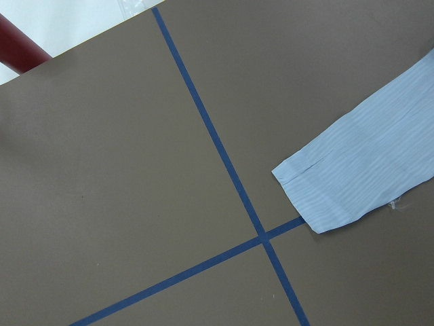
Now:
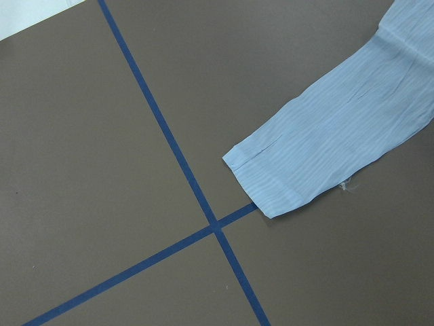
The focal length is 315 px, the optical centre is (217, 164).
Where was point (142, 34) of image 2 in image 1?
[195, 46]
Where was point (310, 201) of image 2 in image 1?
[358, 218]
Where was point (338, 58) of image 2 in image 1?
[392, 73]
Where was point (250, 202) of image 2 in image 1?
[298, 216]
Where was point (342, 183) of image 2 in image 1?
[392, 201]
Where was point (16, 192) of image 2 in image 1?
[82, 196]
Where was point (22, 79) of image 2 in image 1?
[85, 89]
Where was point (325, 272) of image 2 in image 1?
[370, 288]
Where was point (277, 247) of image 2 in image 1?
[323, 261]
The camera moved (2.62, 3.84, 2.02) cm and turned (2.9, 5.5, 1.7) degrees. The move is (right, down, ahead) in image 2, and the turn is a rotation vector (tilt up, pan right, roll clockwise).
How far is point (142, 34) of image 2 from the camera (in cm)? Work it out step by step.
In image 1: (195, 46)
Lens distortion: small
Corrected for the turn = (195, 46) rotated by (-2.9, -5.5, -1.7) degrees = (162, 64)
Disparity in y = 64 - 34 = 30 px
Pixels from centre = 64 - 164 = -100 px
Depth = (focal length × move down - pixels from centre × move ahead) / disparity = (315 × 3.84 - (-100) × 2.02) / 30 = (1209.6 - (-202)) / 30 = 1411.6 / 30 = 47.1 cm
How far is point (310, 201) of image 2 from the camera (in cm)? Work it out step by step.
In image 1: (358, 218)
Lens distortion: small
Corrected for the turn = (358, 218) rotated by (-2.9, -5.5, -1.7) degrees = (326, 229)
Disparity in y = 229 - 201 = 28 px
Pixels from centre = 229 - 164 = 65 px
Depth = (focal length × move down - pixels from centre × move ahead) / disparity = (315 × 3.84 - 65 × 2.02) / 28 = (1209.6 - 131.3) / 28 = 1078.3 / 28 = 38.5 cm
